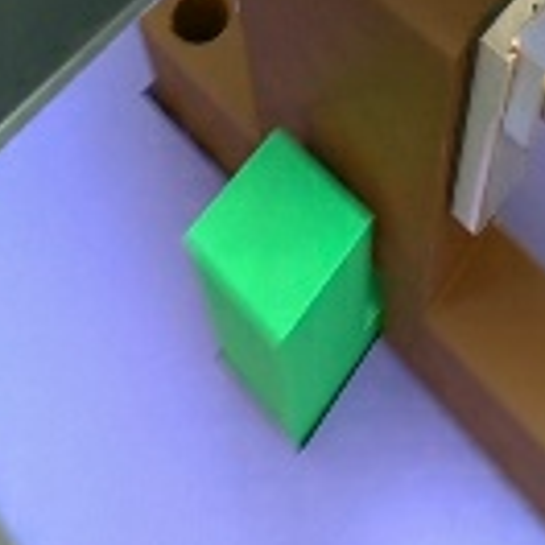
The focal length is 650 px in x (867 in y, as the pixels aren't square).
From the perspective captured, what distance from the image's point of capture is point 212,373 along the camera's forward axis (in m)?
0.19

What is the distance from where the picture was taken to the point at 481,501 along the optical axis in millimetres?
171

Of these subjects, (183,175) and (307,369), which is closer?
(307,369)

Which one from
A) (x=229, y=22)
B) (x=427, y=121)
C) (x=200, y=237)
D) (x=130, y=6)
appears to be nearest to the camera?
(x=427, y=121)

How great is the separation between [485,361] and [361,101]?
0.06 metres

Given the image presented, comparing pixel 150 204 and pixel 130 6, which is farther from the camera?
pixel 130 6

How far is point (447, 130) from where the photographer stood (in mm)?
112

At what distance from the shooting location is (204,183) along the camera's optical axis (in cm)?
21.6

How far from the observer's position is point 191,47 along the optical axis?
0.20 metres

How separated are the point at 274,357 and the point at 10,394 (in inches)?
3.65

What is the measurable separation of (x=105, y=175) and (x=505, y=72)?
0.500 feet

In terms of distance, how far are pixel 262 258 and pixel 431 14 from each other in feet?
0.19

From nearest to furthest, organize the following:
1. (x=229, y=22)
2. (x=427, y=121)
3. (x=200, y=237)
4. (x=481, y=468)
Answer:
(x=427, y=121) < (x=200, y=237) < (x=481, y=468) < (x=229, y=22)

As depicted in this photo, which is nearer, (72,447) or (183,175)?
(72,447)

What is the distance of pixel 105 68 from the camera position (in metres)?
0.24

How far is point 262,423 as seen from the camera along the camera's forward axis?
0.608 ft

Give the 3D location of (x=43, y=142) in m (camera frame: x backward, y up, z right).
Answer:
(-0.229, 0.034, -0.079)

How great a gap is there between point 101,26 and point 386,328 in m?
0.21

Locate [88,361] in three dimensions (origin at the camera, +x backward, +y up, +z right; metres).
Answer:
(-0.197, -0.019, -0.053)

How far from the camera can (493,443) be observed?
0.17 meters

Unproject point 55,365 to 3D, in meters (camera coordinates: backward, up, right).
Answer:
(-0.198, -0.020, -0.063)

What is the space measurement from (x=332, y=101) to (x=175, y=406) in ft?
0.29

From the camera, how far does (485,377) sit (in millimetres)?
153
